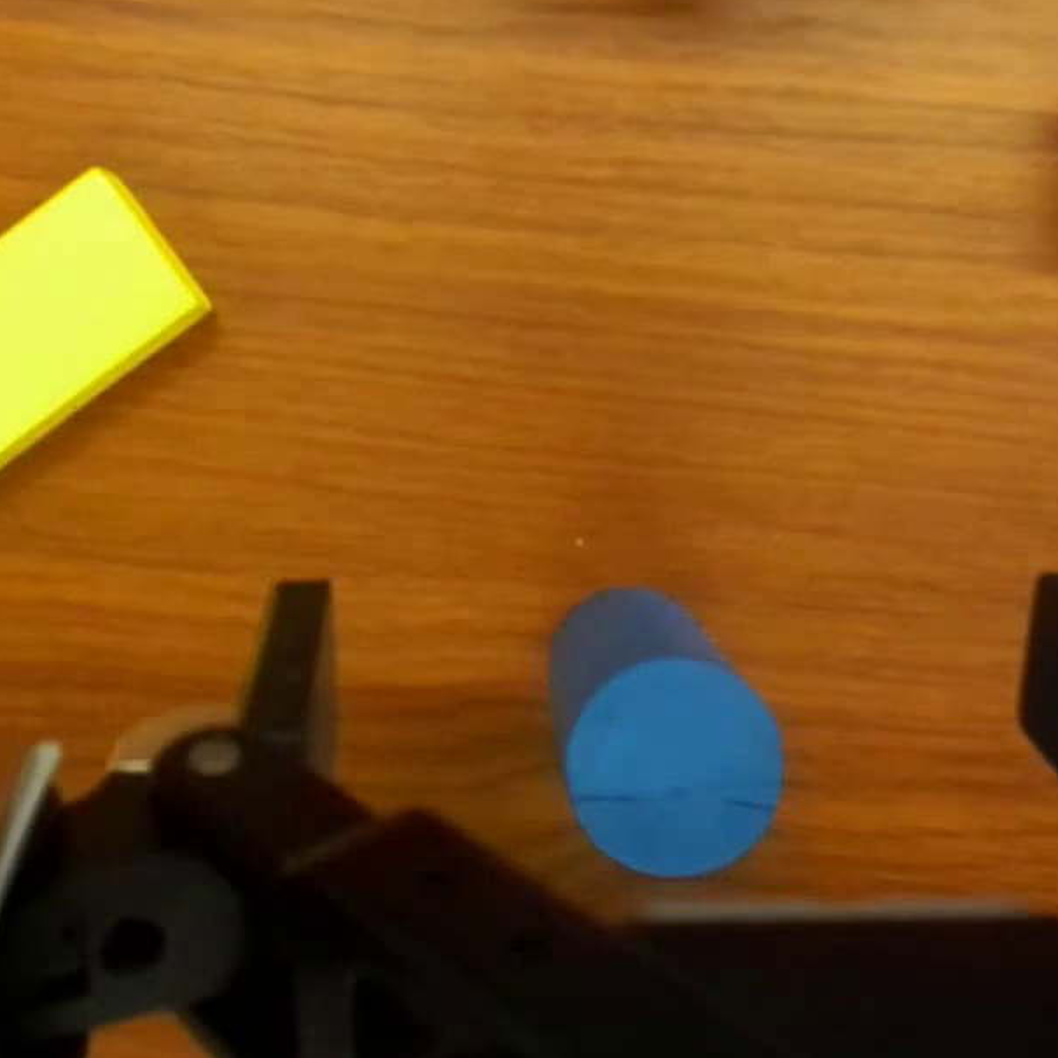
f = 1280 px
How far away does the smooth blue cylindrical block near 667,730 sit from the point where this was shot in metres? 0.193
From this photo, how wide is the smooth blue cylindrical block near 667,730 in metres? 0.031
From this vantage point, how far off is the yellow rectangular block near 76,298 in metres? 0.226
